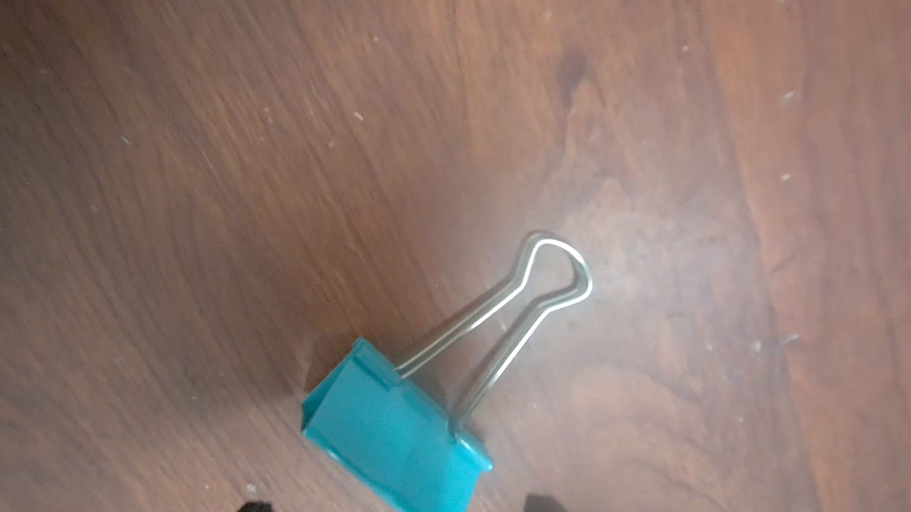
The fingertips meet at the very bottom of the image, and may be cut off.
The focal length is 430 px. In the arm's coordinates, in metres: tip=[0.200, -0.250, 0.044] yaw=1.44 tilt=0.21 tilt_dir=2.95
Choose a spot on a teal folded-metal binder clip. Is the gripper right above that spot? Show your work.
Teal folded-metal binder clip: at (371, 420)
Going straight down, the gripper lands at: (403, 456)
Error right in the image ≈ -0.008 m
Error up in the image ≈ 0.008 m
Image right, in the arm's axes = (cos(yaw), sin(yaw)) = (cos(1.44), sin(1.44)) = (0.130, 0.991)
Image up, in the arm's axes = (-sin(yaw), cos(yaw)) = (-0.991, 0.130)
Move = error right × image right + error up × image up = -0.008 × (0.130, 0.991) + 0.008 × (-0.991, 0.130) = (-0.009, -0.007) m
Goal = tip + move = (0.200, -0.250) + (-0.009, -0.007) = (0.191, -0.257) m
Length of the move = √((-0.009)² + (-0.007)²) = 0.011 m
Lined up (within 0.02 m)? 0.011 < 0.02, so yes
